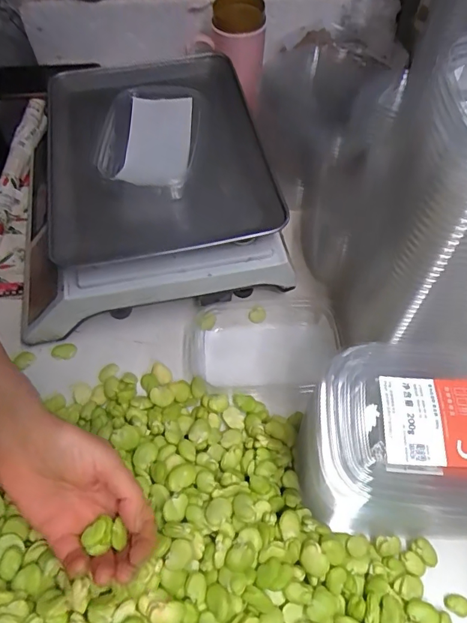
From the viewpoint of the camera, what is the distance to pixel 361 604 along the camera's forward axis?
0.377 metres

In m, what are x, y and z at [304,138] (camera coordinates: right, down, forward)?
(0.084, -0.205, 0.538)

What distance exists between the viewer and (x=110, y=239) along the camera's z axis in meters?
0.470

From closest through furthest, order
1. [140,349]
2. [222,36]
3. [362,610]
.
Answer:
[362,610] < [140,349] < [222,36]

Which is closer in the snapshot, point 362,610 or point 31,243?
point 362,610

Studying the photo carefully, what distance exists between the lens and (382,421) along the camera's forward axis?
0.320 metres

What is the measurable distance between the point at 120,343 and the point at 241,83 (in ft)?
1.199

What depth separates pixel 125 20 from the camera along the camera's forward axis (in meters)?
0.722

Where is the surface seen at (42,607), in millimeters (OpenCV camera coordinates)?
(-140, 218, 334)

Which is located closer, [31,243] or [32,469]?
[32,469]

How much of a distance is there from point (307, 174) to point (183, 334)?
0.828ft

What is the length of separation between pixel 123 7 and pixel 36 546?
74.8cm

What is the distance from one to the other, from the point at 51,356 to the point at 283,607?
34.4 cm

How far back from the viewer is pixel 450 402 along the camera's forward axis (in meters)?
0.322

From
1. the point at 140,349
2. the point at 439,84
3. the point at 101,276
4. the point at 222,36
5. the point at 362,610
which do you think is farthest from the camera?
the point at 222,36

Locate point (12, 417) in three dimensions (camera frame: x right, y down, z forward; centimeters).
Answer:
(-15.3, 7.4, 31.6)

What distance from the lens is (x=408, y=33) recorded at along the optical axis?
2.260ft

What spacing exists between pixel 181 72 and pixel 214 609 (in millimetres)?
602

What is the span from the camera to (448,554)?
1.340 feet

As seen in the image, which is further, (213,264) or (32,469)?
(213,264)

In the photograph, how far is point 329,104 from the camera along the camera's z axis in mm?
503

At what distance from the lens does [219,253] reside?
0.480 meters

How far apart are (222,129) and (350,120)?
0.150 meters
